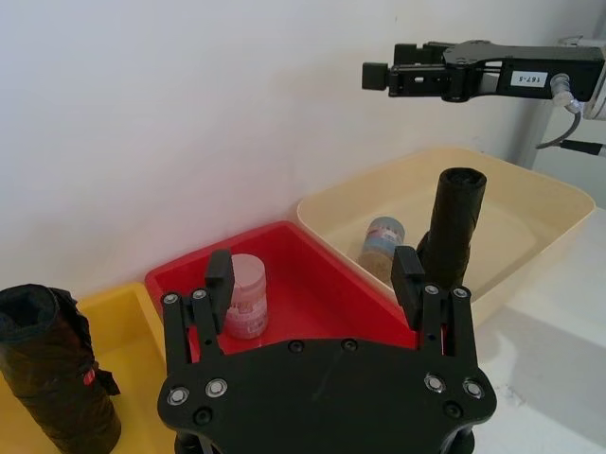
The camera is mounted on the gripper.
Checking: how far is the blue-lidded jar located at (383, 241) from my camera right now? Reply in plain English. -> The z-distance from the camera to the blue-lidded jar located at (383, 241) is 45.9 centimetres.
Of pixel (18, 224) and pixel (493, 202), which sits deeper in the scene? Reply in plain English. -> Between pixel (18, 224) and pixel (493, 202), the greater distance from the camera belongs to pixel (493, 202).
distance pixel (18, 224) and the blue-lidded jar located at (383, 241)
Reply in plain English. -> Measured point to point, pixel (18, 224) and the blue-lidded jar located at (383, 241) are 36.6 centimetres apart.
Estimate depth: pixel (454, 69). Reply in plain English. -> The depth of pixel (454, 69) is 24.5 centimetres.
What depth would a depth sensor at the camera report for pixel (401, 133)? Reply in plain English. -> The picture puts pixel (401, 133) at a depth of 56.8 centimetres.
How much more depth does pixel (293, 334) have than pixel (248, 396)? Reply in plain English. -> The additional distance from the camera to pixel (293, 334), beyond pixel (248, 396), is 31.9 centimetres.
For this image, determine the depth of pixel (80, 421). Reply in plain English. -> The distance between the lens and pixel (80, 421) is 26.3 centimetres.
From pixel (248, 396), how far is pixel (293, 334)? Reply in plain English. -> Taking depth into account, pixel (248, 396) and pixel (293, 334) are 32.7 centimetres apart.
